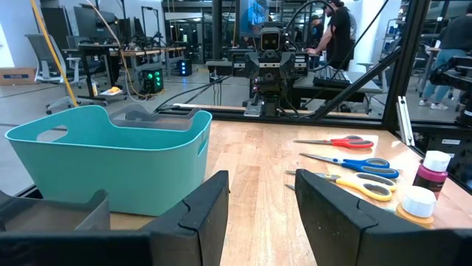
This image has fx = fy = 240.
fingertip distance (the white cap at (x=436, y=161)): 0.35 metres
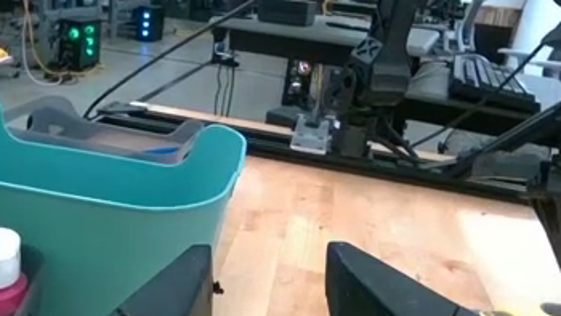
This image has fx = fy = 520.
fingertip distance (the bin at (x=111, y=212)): 0.18 metres
